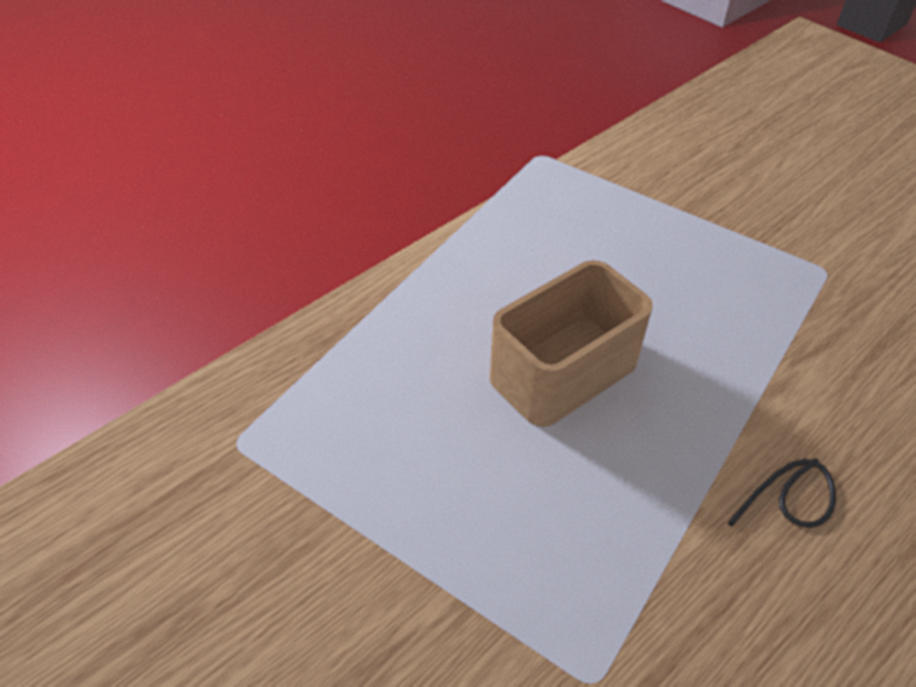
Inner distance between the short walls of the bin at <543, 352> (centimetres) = 12
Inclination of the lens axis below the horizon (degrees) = 49
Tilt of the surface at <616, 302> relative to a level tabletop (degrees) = 90
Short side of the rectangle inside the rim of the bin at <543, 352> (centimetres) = 7
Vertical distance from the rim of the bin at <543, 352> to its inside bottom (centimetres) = 8
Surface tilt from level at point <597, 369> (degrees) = 90
